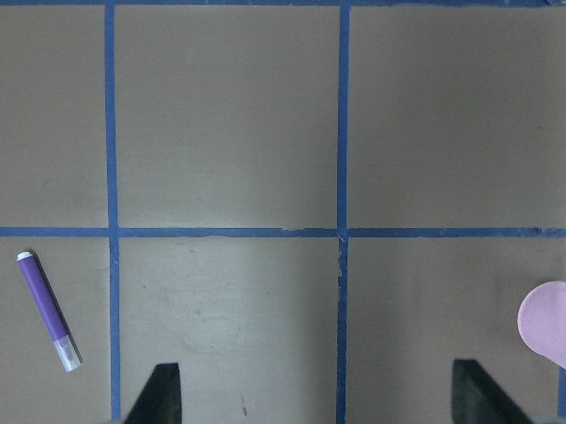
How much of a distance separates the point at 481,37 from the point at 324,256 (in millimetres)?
277

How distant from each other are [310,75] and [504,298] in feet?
1.023

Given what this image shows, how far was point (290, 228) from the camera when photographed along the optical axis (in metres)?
0.470

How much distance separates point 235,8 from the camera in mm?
456

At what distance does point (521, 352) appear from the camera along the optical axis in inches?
18.84

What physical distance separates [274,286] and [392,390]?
170 millimetres

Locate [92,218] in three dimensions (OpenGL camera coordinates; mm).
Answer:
(-200, -7, -468)

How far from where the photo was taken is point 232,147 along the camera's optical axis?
46.4cm

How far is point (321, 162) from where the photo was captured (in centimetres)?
46.6

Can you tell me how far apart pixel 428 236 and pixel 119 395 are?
37.1 cm

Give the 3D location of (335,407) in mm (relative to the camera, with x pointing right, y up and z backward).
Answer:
(56, -210, -481)

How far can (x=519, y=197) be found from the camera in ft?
1.540

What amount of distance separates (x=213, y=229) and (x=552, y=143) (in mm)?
365

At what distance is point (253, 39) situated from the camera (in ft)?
1.503

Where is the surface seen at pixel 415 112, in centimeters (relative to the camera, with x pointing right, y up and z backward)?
(13.7, 10.3, -46.4)

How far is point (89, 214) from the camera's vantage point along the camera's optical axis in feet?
1.535

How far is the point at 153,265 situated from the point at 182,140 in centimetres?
13.5

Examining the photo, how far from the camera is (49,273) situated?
1.544ft
